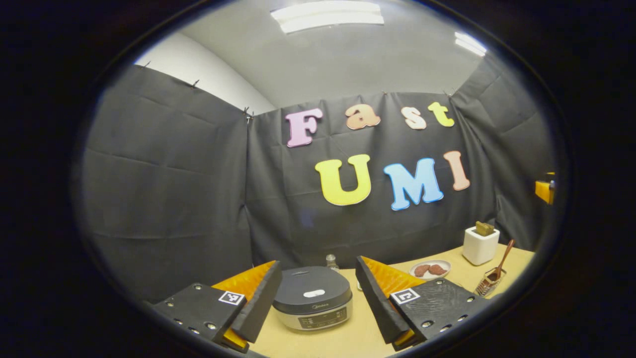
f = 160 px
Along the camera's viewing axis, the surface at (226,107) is 1069 mm out.
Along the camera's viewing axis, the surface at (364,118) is 1058 mm out.
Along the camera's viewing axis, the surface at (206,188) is 786 mm out.
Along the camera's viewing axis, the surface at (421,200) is 807 mm out.
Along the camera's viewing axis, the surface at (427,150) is 889 mm out.
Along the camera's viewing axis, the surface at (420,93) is 1030 mm out.
